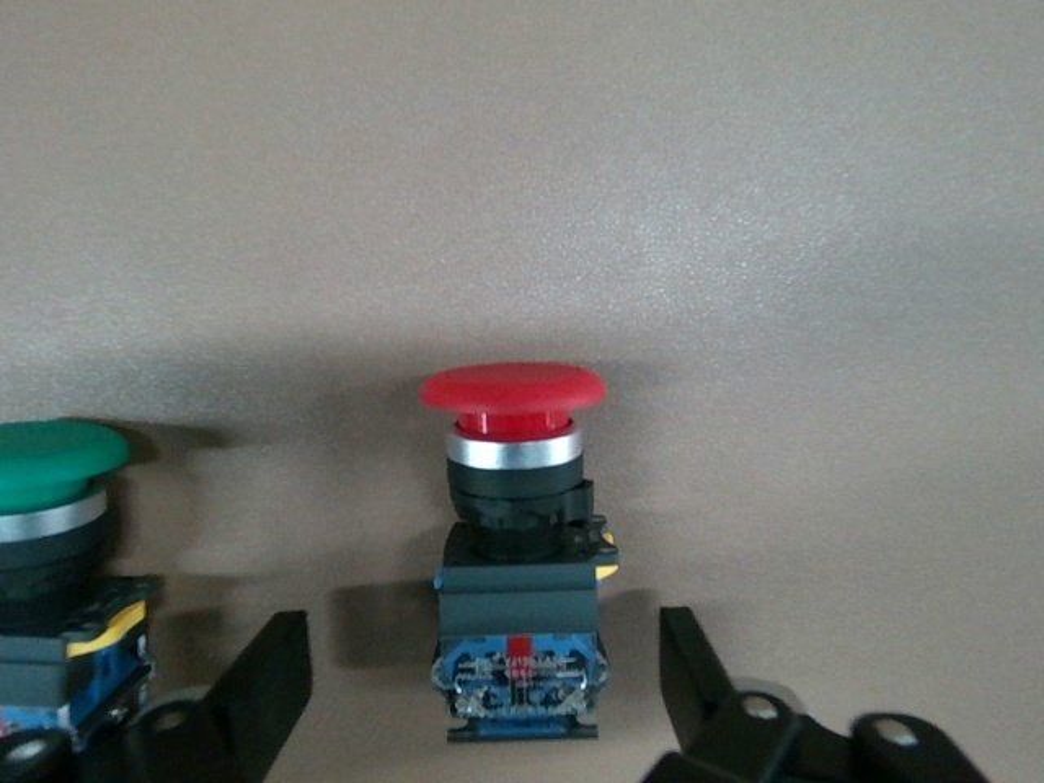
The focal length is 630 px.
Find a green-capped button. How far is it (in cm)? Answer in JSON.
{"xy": [49, 457], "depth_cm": 13.0}
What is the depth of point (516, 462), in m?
0.128
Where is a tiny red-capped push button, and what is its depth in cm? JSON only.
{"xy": [519, 400], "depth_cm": 12.6}
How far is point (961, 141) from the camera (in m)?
0.147
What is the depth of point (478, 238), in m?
0.149
